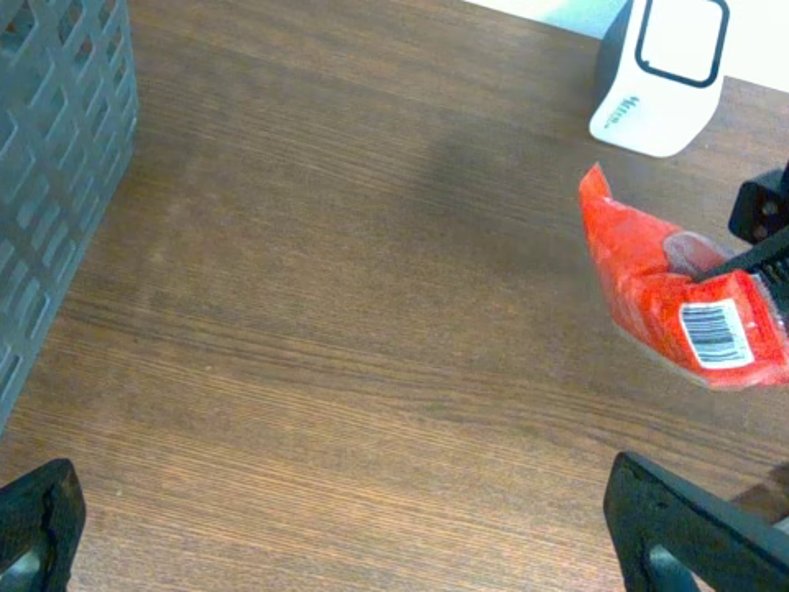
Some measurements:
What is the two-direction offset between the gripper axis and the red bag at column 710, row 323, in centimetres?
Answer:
The in-plane displacement from the gripper axis to the red bag at column 710, row 323 amounts to 17.4 centimetres to the right and 5.0 centimetres down.
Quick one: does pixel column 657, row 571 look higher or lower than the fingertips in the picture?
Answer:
Pixel column 657, row 571 is lower in the picture.
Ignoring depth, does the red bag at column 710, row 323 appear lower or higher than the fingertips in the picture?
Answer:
In the picture, the red bag at column 710, row 323 appears higher than the fingertips.
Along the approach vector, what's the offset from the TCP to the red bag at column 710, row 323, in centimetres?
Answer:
Projected onto the approach axis, the distance from the fingertips to the red bag at column 710, row 323 comes to 15.2 centimetres.
